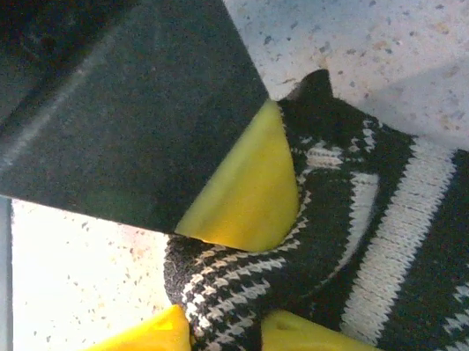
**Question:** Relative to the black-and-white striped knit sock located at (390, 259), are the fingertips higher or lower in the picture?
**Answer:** Lower.

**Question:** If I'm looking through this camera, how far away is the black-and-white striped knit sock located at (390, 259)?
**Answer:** About 8.4 cm.

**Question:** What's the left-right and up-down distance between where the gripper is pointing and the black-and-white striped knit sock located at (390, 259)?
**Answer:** Right 4.0 cm; up 2.1 cm.

